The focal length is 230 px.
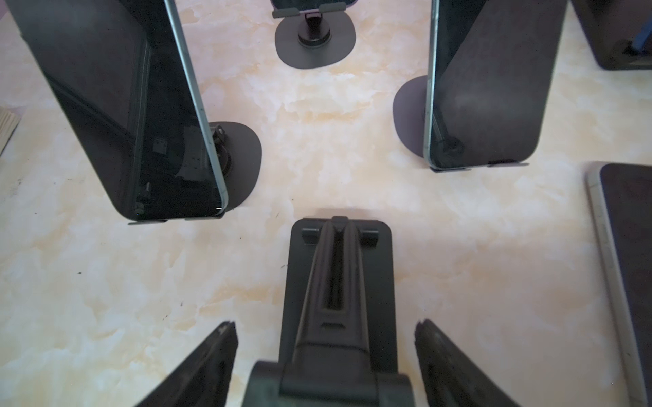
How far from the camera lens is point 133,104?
0.382 ft

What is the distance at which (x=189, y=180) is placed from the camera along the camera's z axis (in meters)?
0.13

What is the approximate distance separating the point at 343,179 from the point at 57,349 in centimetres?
22.9

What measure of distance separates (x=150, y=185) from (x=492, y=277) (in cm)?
21.9

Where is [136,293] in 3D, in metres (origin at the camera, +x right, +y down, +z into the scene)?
(-0.135, 0.060, 0.164)

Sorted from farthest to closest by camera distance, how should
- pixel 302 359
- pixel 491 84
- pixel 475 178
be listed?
1. pixel 475 178
2. pixel 491 84
3. pixel 302 359

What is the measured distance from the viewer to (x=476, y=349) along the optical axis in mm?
135

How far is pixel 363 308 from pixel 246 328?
96 mm

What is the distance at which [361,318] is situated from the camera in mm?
88

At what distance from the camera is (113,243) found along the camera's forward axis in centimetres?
17.9

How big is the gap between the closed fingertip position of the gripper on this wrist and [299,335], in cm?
1.6

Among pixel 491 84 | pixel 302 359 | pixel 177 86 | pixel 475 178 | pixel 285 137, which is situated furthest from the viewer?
pixel 285 137

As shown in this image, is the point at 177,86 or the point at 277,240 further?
the point at 277,240

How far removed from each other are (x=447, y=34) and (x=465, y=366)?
0.482ft

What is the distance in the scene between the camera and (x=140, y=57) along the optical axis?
107 mm

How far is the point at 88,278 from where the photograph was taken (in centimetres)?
17.1

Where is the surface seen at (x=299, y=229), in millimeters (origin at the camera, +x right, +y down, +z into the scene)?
(-17, 17, 159)

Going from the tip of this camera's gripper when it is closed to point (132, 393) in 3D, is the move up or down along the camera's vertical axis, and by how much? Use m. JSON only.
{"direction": "down", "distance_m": 0.062}

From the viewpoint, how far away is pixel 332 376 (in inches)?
2.71

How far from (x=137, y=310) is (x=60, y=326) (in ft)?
0.18

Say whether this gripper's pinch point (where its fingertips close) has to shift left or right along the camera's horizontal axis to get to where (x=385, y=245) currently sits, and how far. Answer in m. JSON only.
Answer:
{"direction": "right", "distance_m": 0.042}

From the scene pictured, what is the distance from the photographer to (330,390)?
66 mm

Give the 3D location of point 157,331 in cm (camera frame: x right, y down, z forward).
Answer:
(-11.3, 8.1, 15.5)

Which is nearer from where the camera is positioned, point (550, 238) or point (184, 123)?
point (184, 123)

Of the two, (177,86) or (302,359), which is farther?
(177,86)

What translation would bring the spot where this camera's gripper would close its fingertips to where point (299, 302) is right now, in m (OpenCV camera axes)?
(-0.015, 0.008, 0.051)

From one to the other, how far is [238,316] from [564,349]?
0.648 ft
